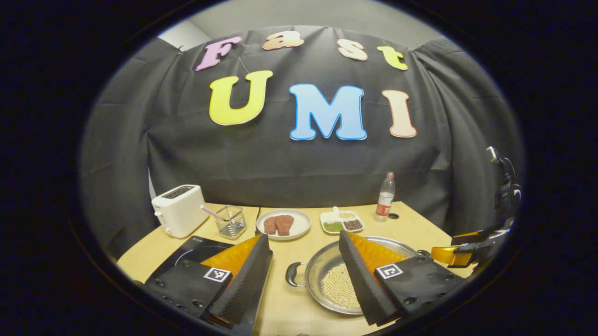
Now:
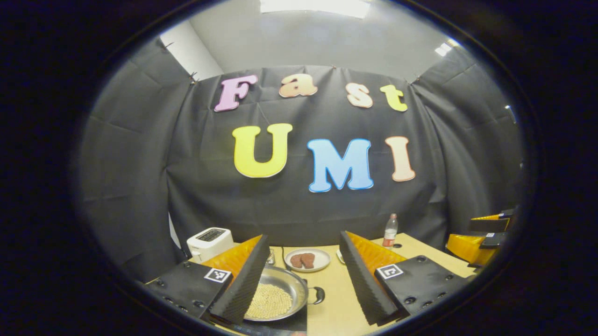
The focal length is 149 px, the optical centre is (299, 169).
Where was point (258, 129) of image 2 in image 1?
[236, 79]
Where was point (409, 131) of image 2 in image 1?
[409, 89]
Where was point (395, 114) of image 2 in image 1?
[393, 70]
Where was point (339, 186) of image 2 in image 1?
[326, 134]
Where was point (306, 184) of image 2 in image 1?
[287, 131]
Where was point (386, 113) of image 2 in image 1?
[383, 68]
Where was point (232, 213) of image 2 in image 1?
[207, 168]
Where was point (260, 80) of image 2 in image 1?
[245, 39]
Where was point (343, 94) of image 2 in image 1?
[334, 47]
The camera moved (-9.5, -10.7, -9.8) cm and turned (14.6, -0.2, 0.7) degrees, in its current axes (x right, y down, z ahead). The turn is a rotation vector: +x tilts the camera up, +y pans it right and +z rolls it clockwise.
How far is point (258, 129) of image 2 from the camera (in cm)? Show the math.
In image 1: (236, 79)
Lens distortion: too large to triangulate
Estimated depth ≈ 82.0 cm
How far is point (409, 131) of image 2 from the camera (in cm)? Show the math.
In image 1: (409, 89)
Lens distortion: too large to triangulate
Estimated depth ≈ 80.9 cm
